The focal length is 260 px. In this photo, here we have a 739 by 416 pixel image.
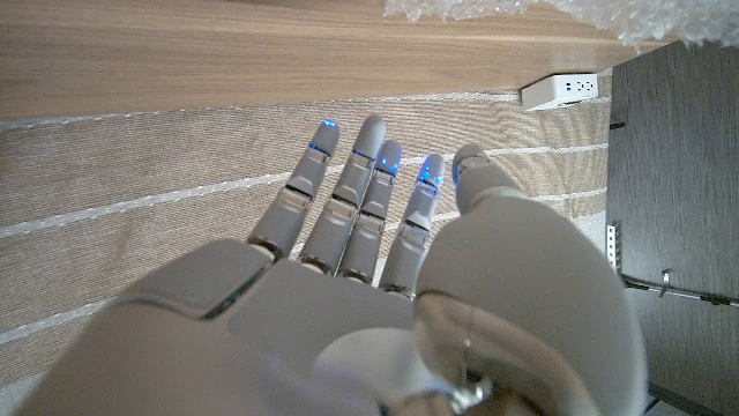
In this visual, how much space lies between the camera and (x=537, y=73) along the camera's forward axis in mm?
473

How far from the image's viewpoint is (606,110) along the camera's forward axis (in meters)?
0.67

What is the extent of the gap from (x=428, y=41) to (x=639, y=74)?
1744 mm

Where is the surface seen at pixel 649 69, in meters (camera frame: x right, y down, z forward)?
(1.389, -0.686, 1.295)

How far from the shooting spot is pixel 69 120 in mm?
297

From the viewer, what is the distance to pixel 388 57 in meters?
0.31

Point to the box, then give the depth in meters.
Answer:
[559, 89], 0.499 meters

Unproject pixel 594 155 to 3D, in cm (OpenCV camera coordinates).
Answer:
(57.1, -14.8, 66.7)

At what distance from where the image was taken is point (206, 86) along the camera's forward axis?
311 mm

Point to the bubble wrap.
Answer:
[647, 17]

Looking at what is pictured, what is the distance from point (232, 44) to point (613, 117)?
1947mm

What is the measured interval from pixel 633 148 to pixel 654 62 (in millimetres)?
381

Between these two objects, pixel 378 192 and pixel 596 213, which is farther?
pixel 596 213

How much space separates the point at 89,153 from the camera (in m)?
0.31

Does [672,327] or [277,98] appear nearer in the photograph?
[277,98]

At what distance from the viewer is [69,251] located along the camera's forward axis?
1.002 feet

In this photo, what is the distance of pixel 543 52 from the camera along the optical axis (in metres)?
0.38

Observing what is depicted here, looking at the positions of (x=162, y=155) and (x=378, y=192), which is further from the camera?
(x=162, y=155)

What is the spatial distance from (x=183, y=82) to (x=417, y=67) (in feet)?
0.96
